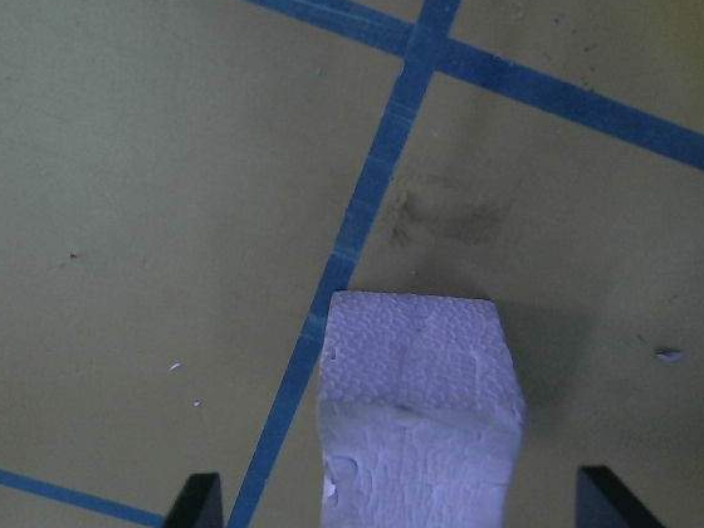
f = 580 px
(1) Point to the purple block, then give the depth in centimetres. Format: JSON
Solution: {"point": [419, 416], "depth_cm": 16.0}
